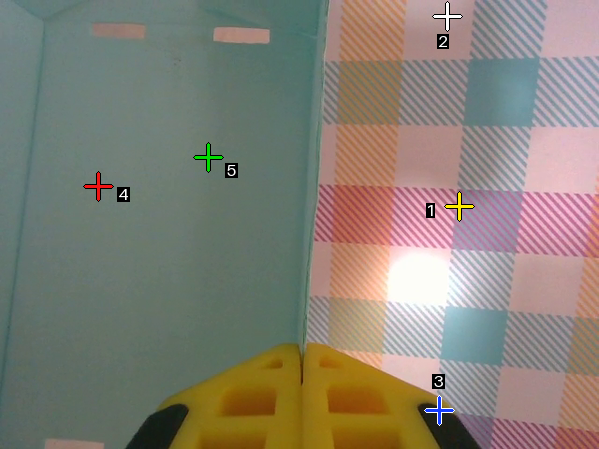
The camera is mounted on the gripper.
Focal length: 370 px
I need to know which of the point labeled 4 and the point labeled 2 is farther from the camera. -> The point labeled 2
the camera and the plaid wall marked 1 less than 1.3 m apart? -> Yes
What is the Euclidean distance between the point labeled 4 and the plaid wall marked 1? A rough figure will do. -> ~0.50 m
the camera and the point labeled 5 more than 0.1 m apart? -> Yes
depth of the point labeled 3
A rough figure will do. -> ~0.06 m
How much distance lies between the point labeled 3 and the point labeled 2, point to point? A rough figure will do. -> ~0.56 m
